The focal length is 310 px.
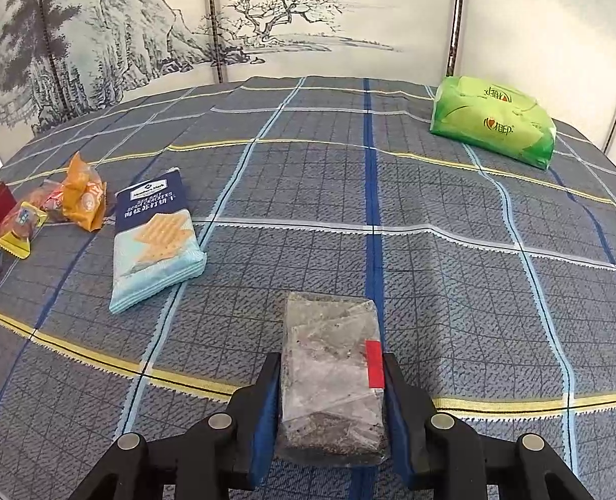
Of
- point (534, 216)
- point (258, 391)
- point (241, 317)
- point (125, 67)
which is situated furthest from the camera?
point (125, 67)

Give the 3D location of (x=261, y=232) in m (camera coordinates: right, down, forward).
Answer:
(-0.029, -0.011, 0.190)

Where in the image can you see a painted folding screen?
(277, 15)

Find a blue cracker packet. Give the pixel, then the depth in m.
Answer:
[154,238], 0.170 m

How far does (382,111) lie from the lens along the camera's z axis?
0.344m

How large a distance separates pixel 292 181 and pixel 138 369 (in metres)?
0.165

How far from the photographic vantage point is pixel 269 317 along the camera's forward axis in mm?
145

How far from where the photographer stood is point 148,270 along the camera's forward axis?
0.151m

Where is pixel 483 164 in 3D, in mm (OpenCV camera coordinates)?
(162, -84, 251)

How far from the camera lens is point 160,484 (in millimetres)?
59

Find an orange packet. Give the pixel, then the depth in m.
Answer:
[83, 192], 0.202 m

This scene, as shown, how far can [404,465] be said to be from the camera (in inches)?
2.42

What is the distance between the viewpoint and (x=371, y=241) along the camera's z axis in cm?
17.9

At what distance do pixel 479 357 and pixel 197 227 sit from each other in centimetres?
18.2

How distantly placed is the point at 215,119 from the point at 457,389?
1.197 ft

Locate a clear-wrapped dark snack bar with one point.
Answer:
(331, 373)

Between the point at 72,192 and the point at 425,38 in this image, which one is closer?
the point at 72,192

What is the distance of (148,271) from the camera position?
151mm

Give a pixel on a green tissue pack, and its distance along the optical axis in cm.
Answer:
[495,119], 25.1 cm

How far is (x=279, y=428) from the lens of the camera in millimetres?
87

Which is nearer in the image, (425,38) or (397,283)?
(397,283)

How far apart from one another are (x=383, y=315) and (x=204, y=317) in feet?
0.290
